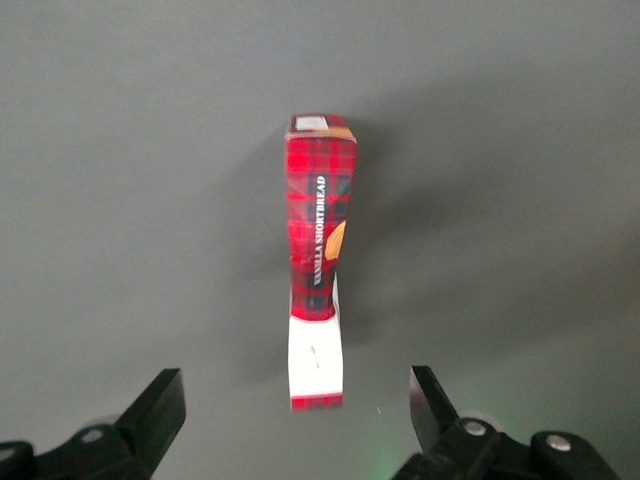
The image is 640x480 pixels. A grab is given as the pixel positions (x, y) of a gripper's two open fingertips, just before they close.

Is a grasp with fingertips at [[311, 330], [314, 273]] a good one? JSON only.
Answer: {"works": false, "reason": "too_narrow"}

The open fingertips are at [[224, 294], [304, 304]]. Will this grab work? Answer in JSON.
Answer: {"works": false, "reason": "finger_hits_object"}

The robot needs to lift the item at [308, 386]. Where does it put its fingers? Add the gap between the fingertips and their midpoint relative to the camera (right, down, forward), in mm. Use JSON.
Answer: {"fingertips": [[275, 278], [348, 276]], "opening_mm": 54, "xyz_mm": [-7, 24, 286]}

